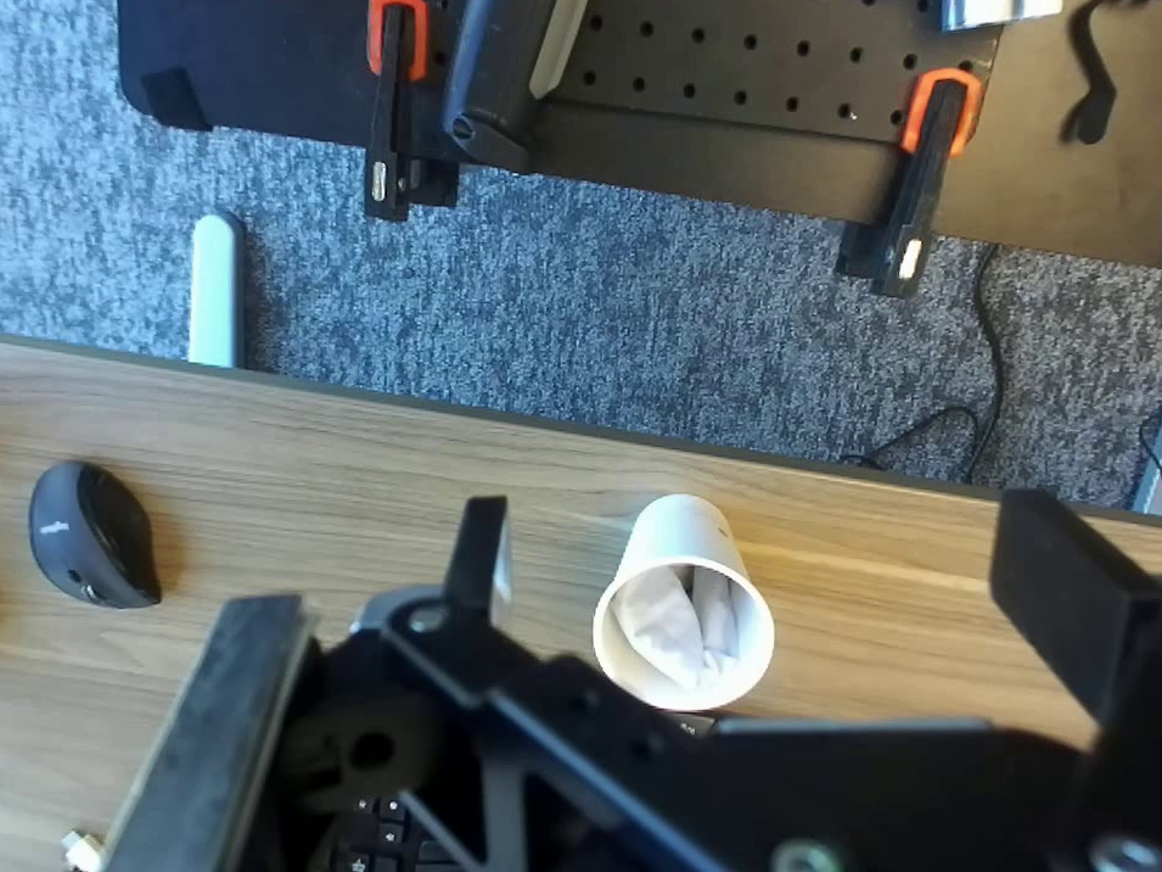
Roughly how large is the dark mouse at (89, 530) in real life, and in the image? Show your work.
Actual span ~ 9.2 cm
Edge pixels: (79, 462), (101, 605)
Span in the image = sqrt((101 - 79)**2 + (605 - 462)**2) = 145 px
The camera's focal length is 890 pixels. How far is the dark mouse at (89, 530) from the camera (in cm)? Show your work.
Depth = focal length * actual span / span in the image = 890 * 9.2 / 145 = 56.5 cm
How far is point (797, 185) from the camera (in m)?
0.46
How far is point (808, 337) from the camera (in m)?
1.22
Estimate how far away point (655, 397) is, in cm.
126.7
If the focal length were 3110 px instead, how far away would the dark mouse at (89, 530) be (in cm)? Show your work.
Depth = focal length * actual span / span in the image = 3110 * 9.2 / 145 = 197.3 cm
